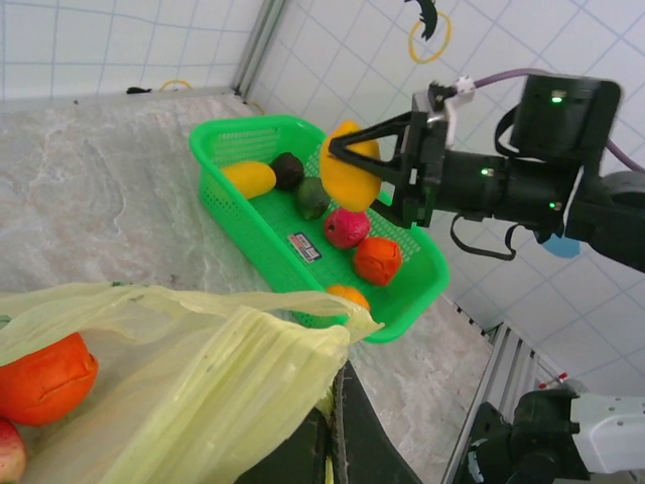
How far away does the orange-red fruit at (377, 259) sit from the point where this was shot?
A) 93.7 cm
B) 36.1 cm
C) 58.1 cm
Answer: C)
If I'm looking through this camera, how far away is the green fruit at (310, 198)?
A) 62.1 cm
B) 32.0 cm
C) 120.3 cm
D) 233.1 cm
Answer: A)
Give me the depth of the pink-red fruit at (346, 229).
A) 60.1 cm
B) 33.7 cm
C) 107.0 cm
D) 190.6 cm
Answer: A)
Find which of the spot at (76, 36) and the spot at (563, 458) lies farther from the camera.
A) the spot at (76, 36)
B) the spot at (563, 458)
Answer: A)
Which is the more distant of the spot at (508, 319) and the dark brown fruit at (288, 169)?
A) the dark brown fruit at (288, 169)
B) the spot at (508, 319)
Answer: B)
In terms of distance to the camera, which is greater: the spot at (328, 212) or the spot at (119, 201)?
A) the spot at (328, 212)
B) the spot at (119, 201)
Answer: A)
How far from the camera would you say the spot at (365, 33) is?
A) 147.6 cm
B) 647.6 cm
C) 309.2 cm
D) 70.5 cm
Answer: D)
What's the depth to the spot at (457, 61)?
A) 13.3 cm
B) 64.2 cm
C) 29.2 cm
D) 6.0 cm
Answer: B)
